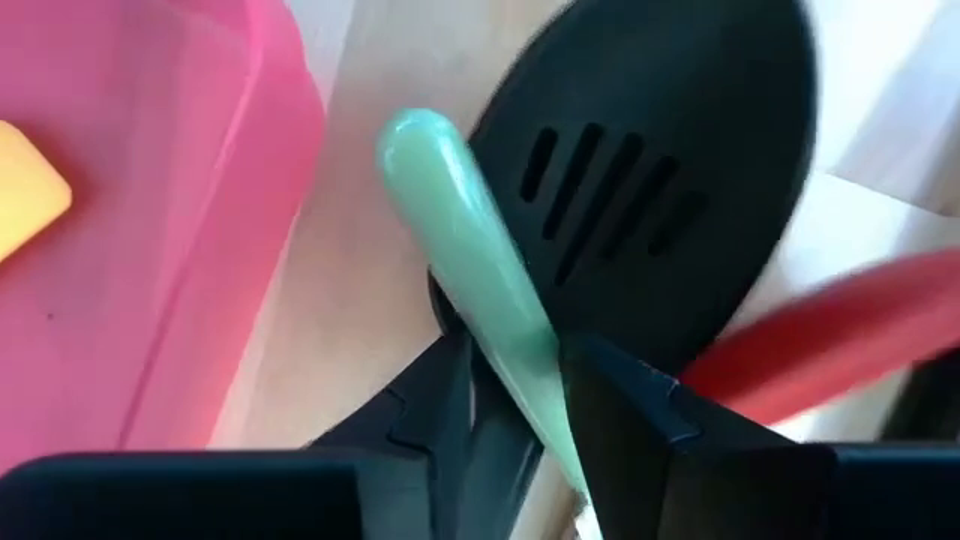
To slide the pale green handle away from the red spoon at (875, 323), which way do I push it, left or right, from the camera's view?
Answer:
left
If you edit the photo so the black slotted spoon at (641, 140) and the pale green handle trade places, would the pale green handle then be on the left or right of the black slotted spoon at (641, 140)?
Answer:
right
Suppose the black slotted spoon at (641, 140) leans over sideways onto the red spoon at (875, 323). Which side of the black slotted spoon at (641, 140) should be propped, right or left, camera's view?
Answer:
right
